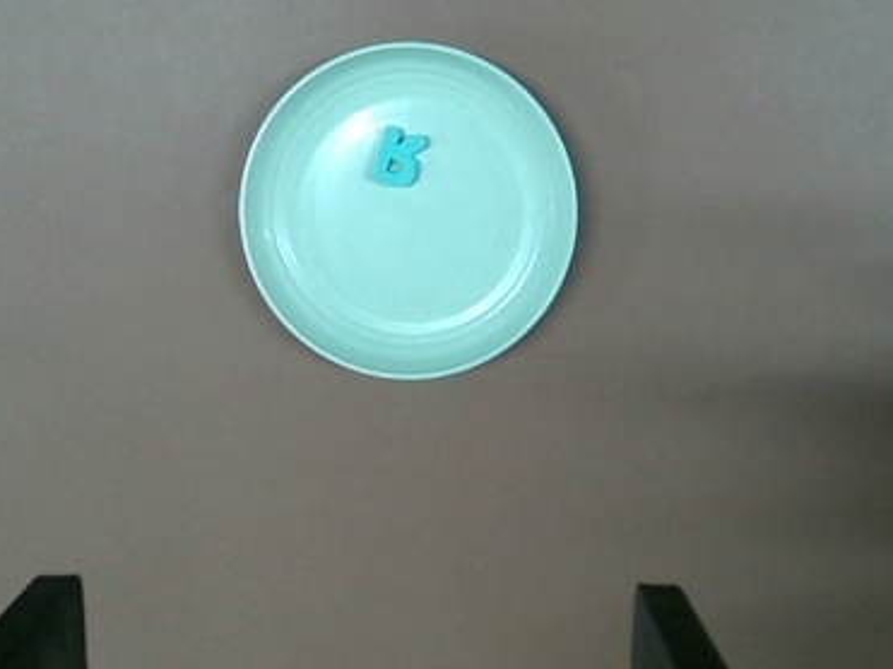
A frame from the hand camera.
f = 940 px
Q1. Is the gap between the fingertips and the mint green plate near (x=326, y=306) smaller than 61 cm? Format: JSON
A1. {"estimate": true}

